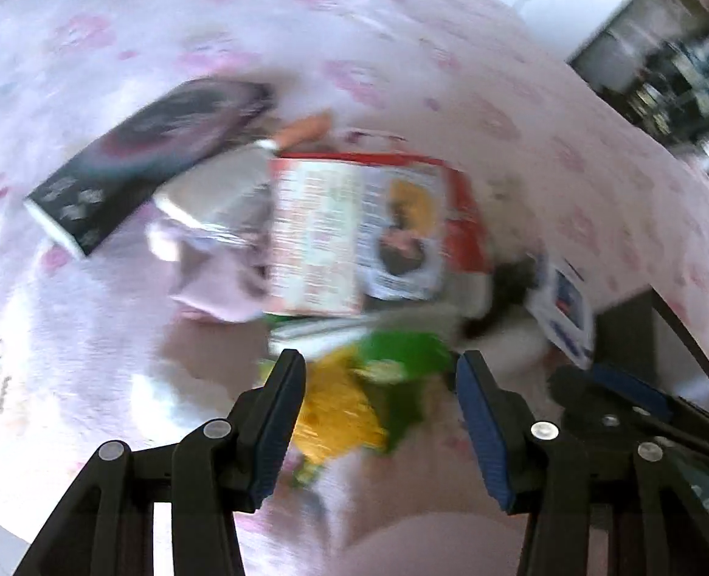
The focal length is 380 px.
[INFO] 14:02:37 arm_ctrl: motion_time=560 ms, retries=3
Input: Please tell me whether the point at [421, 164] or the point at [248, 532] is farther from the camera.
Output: The point at [421, 164]
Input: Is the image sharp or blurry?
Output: Rather blurry
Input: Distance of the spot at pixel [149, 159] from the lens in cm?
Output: 19.7 centimetres
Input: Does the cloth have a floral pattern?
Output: Yes, the cloth has a pink floral pattern.
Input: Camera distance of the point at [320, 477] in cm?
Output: 21.3 centimetres
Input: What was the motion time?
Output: 560 ms
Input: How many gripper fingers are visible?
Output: There are two gripper fingers visible.
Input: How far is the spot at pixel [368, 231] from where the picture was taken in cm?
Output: 21.1 centimetres
